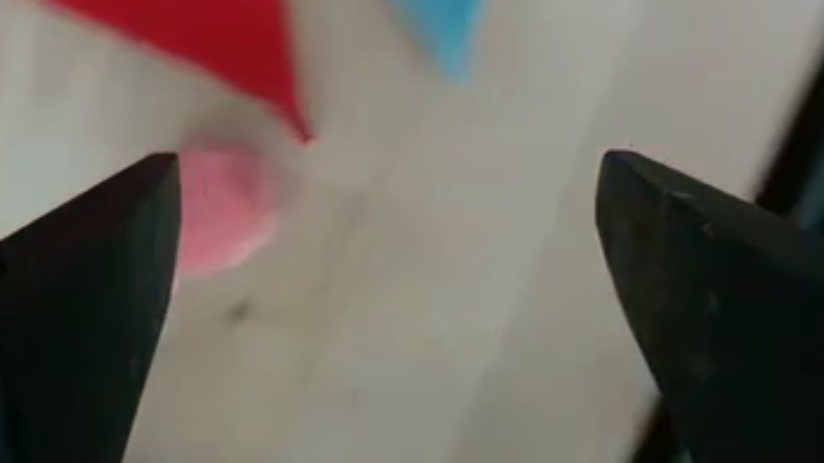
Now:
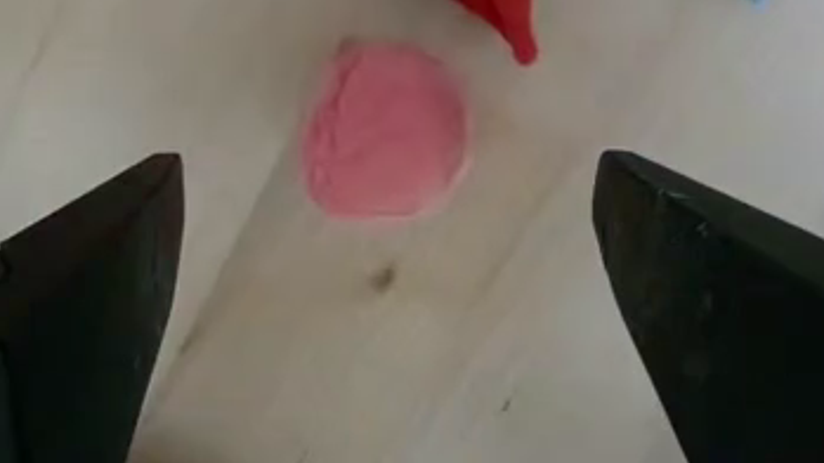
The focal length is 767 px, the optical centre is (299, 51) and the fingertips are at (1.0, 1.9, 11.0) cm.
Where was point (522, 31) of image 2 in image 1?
[296, 122]
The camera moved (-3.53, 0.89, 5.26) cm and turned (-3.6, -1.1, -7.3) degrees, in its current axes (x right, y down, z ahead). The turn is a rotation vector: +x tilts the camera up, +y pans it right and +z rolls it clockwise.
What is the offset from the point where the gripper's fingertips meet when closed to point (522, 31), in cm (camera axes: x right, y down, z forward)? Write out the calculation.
Same point in image 1: (296, 122)
Lens distortion: small
Corrected for the turn = (296, 122) rotated by (3.6, 1.1, 7.3) degrees = (305, 74)
Shift in x = 305 - 522 = -217 px
Pixels from centre = 305 - 299 = 6 px
Depth = (focal length * move right - pixels from centre * move ahead) / shift = (767 * (-3.53) - 6 * 5.26) / (-217) = (-2707.51 - 31.56) / (-217) = -2739.07 / (-217) = 12.6 cm
Right of the camera = (x - centre x) * depth / focal length = (522 - 299) * 12.6 / 767 = 3.7 cm
Down from the camera = (y - centre y) * depth / focal length = (31 - 51) * 12.6 / 767 = -0.3 cm
From the fingertips = (right, down, depth) - fingertips = (3.7, -0.3, 12.6) - (1.0, 1.9, 11.0) = (2.7, -2.2, 1.6) cm
Between the fingers? no
